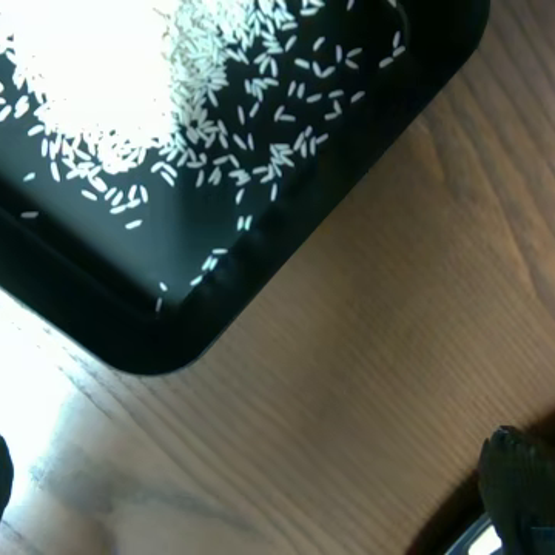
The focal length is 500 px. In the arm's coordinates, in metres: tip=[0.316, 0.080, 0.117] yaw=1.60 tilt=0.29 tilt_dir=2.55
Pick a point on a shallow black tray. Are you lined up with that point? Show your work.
Shallow black tray: at (168, 339)
Where the gripper would land: (199, 303)
Error right in the picture ≈ -0.012 m
Error up in the picture ≈ -0.014 m
Picture right, in the arm's axes = (cos(yaw), sin(yaw)) = (cos(1.60), sin(1.60)) = (-0.029, 1.000)
Picture up, in the arm's axes = (-sin(yaw), cos(yaw)) = (-1.000, -0.029)
Move = error right × picture right + error up × picture up = -0.012 × (-0.029, 1.000) + (-0.014) × (-1.000, -0.029) = (0.014, -0.012) m
Target = tip + move = (0.316, 0.080) + (0.014, -0.012) = (0.330, 0.068) m
Length of the move = √(0.014² + (-0.012)²) = 0.018 m
Lined up (within 0.02 m)? 0.018 < 0.02, so yes
